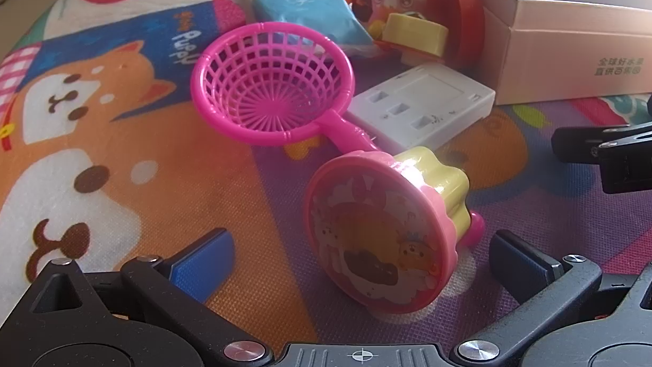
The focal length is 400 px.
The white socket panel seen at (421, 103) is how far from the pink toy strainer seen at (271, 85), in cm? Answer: approx 8.4 centimeters
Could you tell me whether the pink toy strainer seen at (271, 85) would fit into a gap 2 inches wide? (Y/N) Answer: N
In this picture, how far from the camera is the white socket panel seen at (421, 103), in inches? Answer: The white socket panel seen at (421, 103) sits about 7.9 inches away.
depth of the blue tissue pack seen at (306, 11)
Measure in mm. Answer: Close to 238 millimeters.
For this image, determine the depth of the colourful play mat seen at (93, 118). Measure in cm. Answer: Depth: 22.1 centimeters.
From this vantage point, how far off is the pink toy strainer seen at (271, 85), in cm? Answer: Estimated at 21.9 centimeters.
